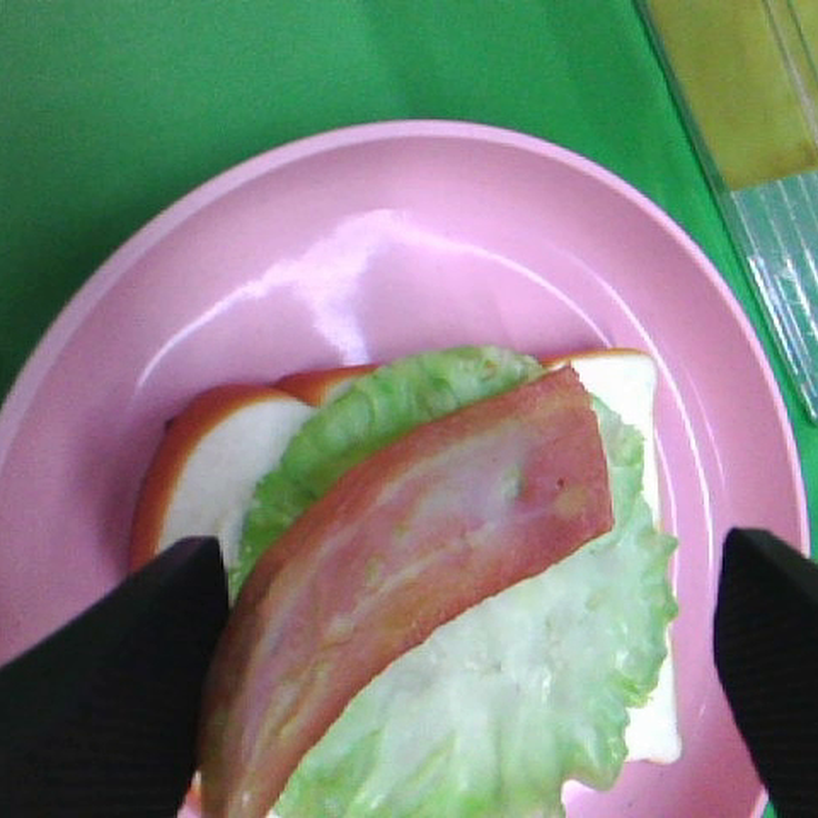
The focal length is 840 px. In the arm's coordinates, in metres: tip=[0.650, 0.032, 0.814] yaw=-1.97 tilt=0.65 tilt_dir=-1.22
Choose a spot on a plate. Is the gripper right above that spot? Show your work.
Plate: at (384, 239)
Spot straight below the gripper: (282, 525)
Offset right in the image ≈ 0.018 m
Offset up in the image ≈ 0.067 m
Image right, in the arm's axes = (cos(yaw), sin(yaw)) = (cos(-1.97), sin(-1.97)) = (-0.389, -0.921)
Image up, in the arm's axes = (-sin(yaw), cos(yaw)) = (0.921, -0.389)
Move = offset right × image right + offset up × image up = 0.018 × (-0.389, -0.921) + 0.067 × (0.921, -0.389) = (0.055, -0.043) m
Target = tip + move = (0.650, 0.032) + (0.055, -0.043) = (0.705, -0.011) m
Distance to move = √(0.055² + (-0.043)²) = 0.070 m
Lined up (within 0.02 m)? 0.070 ≥ 0.02, so no
